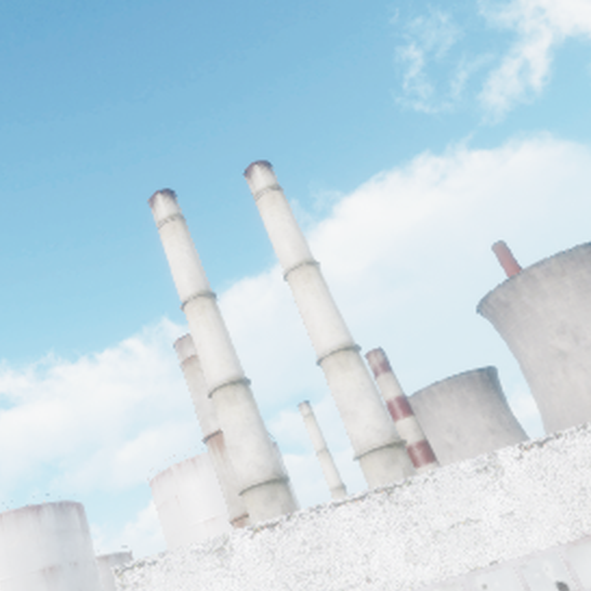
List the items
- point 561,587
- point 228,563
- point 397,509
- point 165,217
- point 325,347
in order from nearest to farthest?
point 228,563 → point 397,509 → point 561,587 → point 325,347 → point 165,217

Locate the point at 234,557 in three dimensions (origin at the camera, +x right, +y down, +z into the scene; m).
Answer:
(-1.81, 7.49, 19.33)

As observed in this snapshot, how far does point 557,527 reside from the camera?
2080cm

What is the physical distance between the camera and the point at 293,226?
4695 centimetres

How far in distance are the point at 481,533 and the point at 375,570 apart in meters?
3.11

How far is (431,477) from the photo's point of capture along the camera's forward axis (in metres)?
21.0

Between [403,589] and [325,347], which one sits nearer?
[403,589]

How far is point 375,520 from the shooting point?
20.3 metres

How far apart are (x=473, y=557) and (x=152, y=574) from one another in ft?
28.7

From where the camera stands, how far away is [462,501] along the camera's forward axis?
20.8 m

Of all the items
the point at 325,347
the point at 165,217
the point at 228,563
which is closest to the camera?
the point at 228,563

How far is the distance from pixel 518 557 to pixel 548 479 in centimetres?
240

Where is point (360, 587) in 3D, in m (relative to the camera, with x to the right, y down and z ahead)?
(1.58, 8.07, 19.41)

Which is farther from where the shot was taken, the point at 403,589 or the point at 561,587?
the point at 561,587

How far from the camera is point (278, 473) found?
3957 cm

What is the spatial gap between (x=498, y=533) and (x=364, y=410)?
21.0m

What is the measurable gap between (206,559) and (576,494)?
410 inches

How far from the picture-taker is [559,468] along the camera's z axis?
21.5 metres

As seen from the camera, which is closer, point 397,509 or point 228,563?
point 228,563

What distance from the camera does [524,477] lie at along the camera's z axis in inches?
839

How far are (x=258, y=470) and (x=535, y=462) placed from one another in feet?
66.8

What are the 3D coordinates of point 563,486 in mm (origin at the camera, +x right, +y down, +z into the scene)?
(7120, 5462, 21337)

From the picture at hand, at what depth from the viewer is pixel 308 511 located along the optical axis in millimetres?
20141
